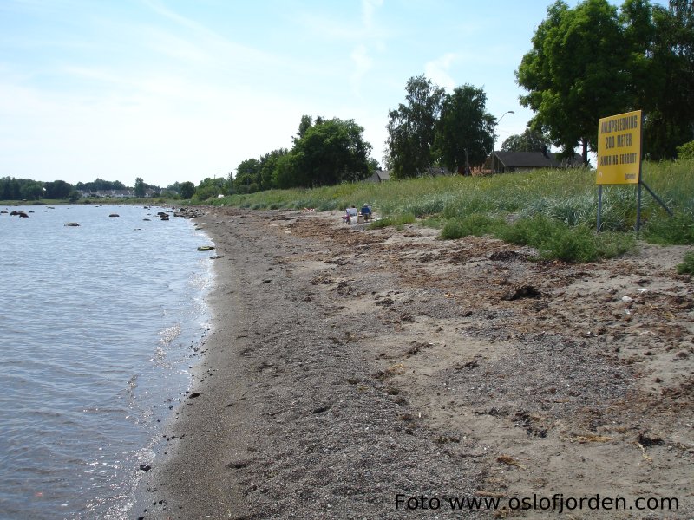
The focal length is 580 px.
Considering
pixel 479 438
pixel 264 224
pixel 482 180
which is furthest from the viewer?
pixel 264 224

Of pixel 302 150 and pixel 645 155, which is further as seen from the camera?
pixel 302 150

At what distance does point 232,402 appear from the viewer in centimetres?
593

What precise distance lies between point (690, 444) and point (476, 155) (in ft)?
197

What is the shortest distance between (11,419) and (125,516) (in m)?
2.78

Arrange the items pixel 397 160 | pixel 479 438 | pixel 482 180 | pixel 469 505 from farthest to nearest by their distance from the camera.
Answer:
pixel 397 160
pixel 482 180
pixel 479 438
pixel 469 505

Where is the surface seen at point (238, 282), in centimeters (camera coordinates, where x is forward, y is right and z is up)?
(1362, -253, -52)

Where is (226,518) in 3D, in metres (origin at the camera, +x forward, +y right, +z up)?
(3.78, -0.78, -1.68)

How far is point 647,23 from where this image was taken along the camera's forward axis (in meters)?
34.5

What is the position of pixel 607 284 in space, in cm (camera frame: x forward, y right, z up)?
(761, 341, -32)

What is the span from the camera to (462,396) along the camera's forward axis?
5.02m

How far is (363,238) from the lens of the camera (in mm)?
16891

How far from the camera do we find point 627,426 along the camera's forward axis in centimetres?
405

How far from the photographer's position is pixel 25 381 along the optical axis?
735 cm

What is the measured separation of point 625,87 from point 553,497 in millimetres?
35891

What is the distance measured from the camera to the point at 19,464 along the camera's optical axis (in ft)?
16.7

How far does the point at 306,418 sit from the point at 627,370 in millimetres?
2784

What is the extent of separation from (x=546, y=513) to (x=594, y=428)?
3.52 ft

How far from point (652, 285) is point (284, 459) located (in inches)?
208

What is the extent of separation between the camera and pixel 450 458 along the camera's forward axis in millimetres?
4004

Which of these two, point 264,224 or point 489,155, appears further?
point 489,155

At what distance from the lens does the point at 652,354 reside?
5.18 metres

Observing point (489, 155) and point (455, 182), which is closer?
point (455, 182)
